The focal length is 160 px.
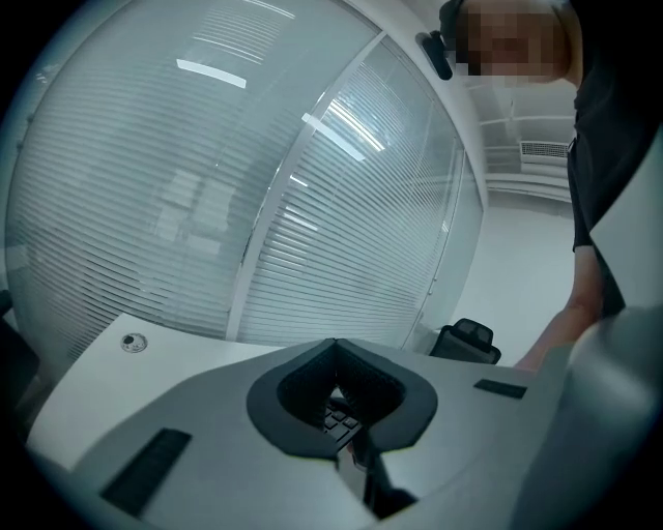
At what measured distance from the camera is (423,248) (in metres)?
0.767

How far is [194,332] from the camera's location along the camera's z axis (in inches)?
13.26

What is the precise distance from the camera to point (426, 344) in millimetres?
1205

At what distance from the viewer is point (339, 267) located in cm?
52.0

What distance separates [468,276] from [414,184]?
1.531 meters

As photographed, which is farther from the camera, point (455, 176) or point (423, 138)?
point (455, 176)

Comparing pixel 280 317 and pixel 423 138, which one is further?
pixel 423 138

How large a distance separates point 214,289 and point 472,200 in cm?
188.8

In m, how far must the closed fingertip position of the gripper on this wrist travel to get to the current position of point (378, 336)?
0.764

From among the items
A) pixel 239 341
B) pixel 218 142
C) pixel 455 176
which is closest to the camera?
pixel 218 142

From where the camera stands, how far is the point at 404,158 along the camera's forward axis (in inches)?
21.69

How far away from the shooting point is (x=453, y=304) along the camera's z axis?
53.75 inches

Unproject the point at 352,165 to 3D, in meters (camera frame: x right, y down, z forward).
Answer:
(0.065, -0.317, 0.447)

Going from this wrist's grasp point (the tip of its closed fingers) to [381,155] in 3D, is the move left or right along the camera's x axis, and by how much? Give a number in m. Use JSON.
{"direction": "right", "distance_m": 0.172}

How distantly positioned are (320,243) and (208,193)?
1.062 feet

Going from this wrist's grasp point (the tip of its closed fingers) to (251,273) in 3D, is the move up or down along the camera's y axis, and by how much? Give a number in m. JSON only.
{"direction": "up", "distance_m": 0.029}

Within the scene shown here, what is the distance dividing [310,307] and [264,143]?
0.495m

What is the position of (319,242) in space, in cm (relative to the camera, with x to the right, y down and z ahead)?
(-3.9, -6.5, 46.2)

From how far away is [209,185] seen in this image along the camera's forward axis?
284mm

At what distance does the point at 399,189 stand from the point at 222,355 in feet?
2.663

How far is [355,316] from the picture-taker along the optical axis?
2.045 ft

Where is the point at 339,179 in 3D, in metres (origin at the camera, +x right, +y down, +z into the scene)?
(0.020, -0.257, 0.438)

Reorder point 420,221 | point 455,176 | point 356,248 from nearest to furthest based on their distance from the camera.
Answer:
point 356,248 → point 420,221 → point 455,176

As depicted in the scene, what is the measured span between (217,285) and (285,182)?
1.046 feet

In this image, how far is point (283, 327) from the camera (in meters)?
0.474

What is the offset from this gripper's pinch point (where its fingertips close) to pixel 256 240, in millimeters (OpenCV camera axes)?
(-197, -113, 254)

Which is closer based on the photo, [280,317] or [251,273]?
[251,273]
